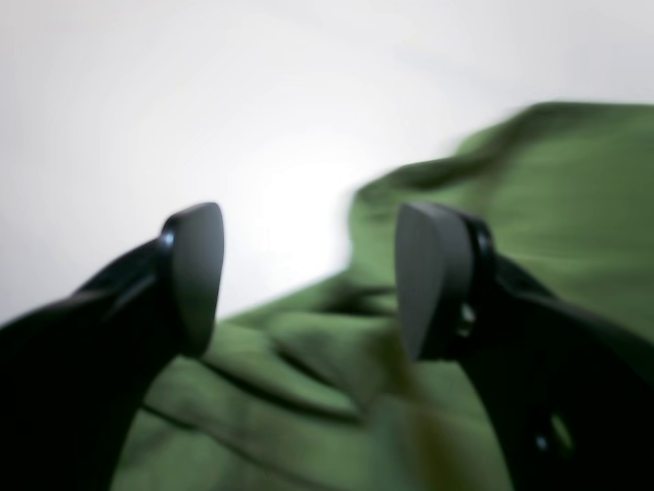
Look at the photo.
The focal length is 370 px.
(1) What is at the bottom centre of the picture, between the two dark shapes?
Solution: Crumpled green fabric
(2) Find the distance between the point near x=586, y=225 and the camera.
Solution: ~20.4 centimeters
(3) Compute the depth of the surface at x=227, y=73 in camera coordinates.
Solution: ~27.6 centimeters
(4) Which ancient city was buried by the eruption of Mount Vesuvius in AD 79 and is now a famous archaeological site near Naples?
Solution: Pompeii was buried by the eruption of Mount Vesuvius in AD 79.
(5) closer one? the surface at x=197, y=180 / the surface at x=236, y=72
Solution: the surface at x=197, y=180
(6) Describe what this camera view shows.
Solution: Two dark gripper fingers reach in from the left and right sides of a blurry close-up view. Between and behind them lies a wrinkled green cloth on a plain white surface. The white surface fills most of the upper left.
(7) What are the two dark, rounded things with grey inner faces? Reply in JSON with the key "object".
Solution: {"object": "gripper fingers"}
